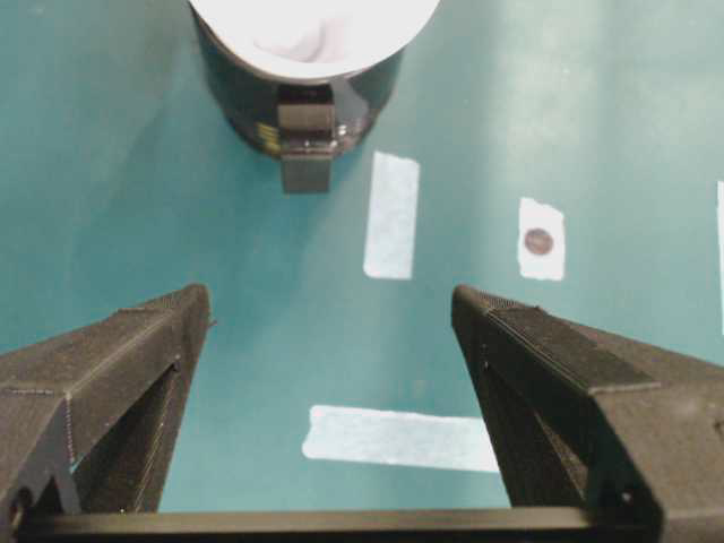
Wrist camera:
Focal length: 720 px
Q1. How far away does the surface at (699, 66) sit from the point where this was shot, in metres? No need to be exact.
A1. 0.31 metres

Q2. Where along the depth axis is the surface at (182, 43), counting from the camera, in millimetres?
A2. 295 millimetres

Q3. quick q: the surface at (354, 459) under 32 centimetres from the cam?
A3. yes

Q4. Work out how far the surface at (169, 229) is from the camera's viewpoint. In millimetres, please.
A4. 273 millimetres

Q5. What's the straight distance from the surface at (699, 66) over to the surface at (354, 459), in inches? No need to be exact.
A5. 9 inches

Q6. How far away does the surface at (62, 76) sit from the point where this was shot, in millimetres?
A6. 288 millimetres

